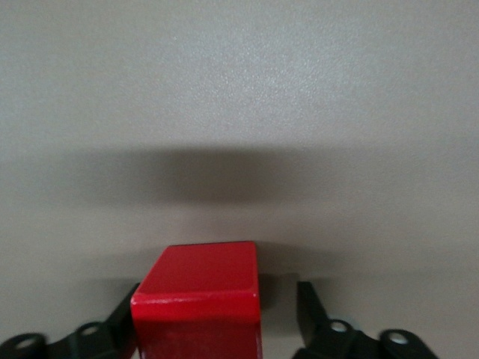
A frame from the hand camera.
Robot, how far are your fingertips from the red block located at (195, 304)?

I estimate 63 mm.

